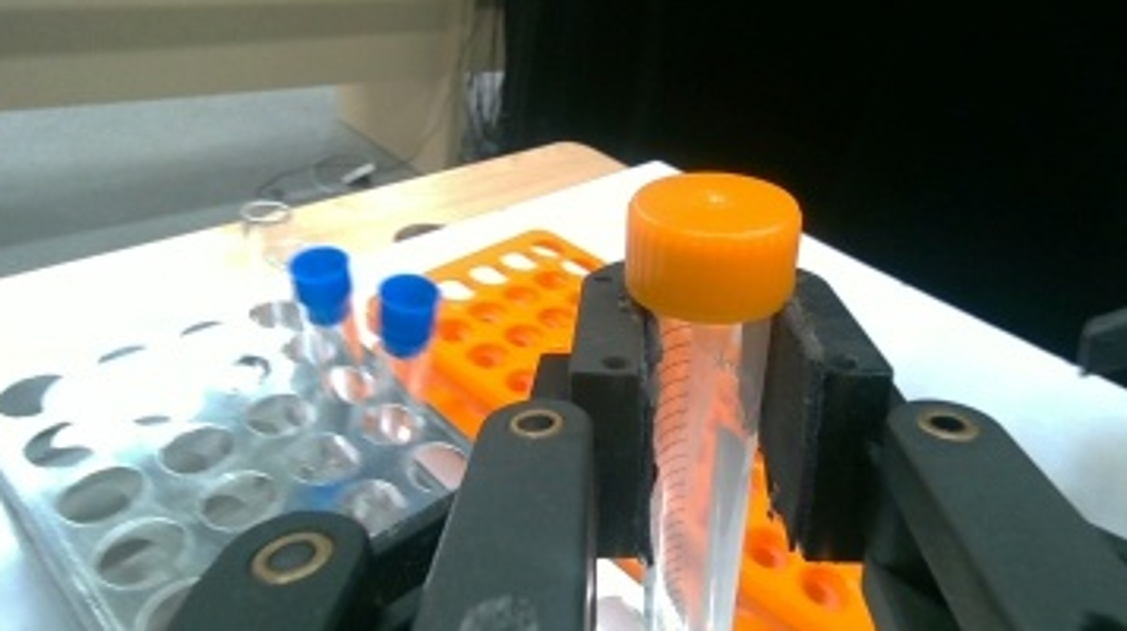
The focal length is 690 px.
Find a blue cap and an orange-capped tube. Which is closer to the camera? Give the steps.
Blue cap: at (408, 294), depth ≈ 18.2 cm
Orange-capped tube: at (715, 222), depth ≈ 7.9 cm
Depths: 7.9 < 18.2
Answer: orange-capped tube
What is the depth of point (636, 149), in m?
1.46
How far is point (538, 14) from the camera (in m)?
1.36
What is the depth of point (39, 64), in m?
1.17
